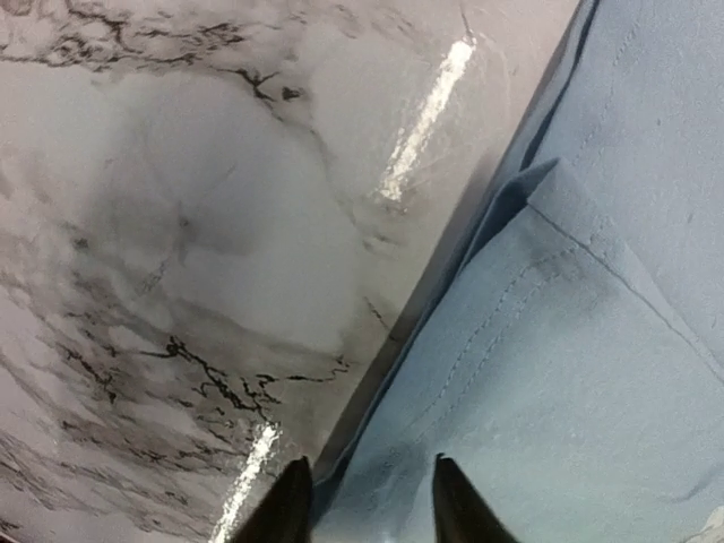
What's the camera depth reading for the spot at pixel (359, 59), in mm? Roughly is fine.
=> The depth is 74 mm.
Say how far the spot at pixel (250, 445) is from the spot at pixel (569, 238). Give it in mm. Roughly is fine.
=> Best guess: 105 mm.
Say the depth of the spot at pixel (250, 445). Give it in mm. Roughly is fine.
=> It's roughly 99 mm from the lens.
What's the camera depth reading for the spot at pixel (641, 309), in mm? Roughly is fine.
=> About 102 mm.
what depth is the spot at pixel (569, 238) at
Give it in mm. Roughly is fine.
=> 91 mm from the camera.
